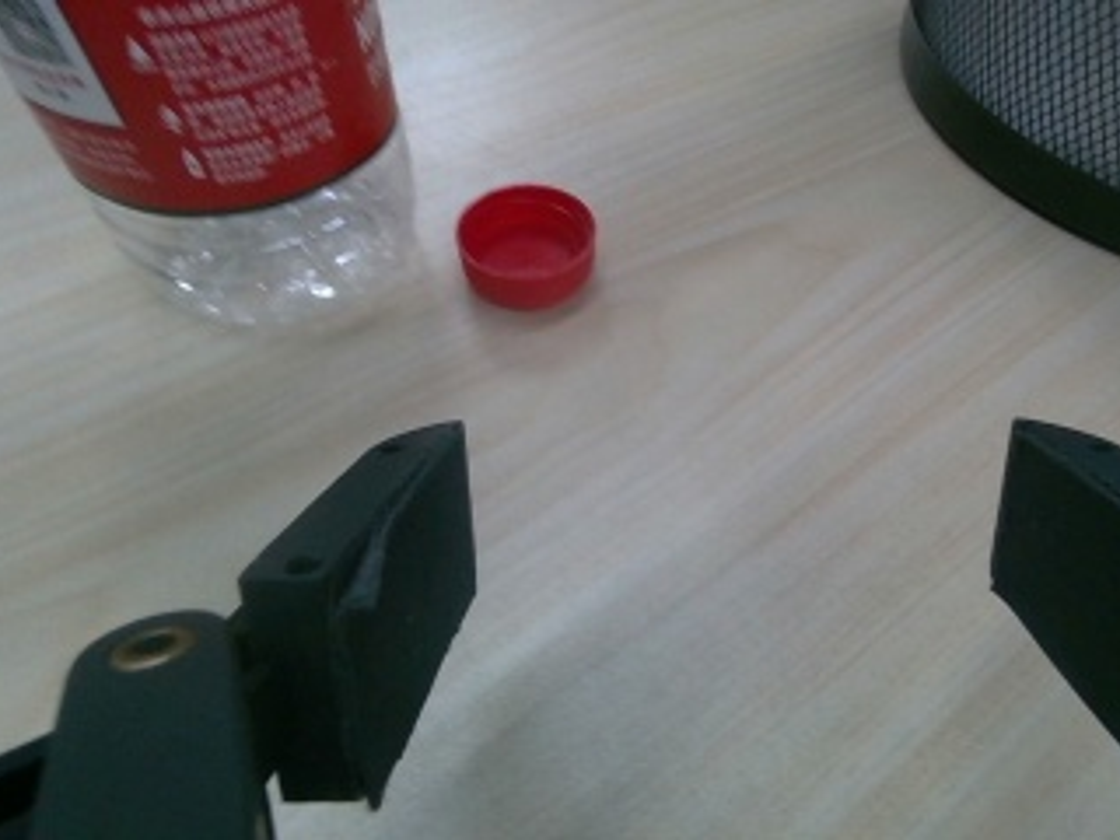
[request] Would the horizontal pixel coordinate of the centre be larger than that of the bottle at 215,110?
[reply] yes
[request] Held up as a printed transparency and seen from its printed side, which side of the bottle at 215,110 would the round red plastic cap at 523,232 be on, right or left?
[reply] right
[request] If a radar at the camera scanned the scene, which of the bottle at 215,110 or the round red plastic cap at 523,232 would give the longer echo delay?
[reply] the round red plastic cap
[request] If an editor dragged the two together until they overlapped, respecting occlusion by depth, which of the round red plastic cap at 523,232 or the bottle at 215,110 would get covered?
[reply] the round red plastic cap
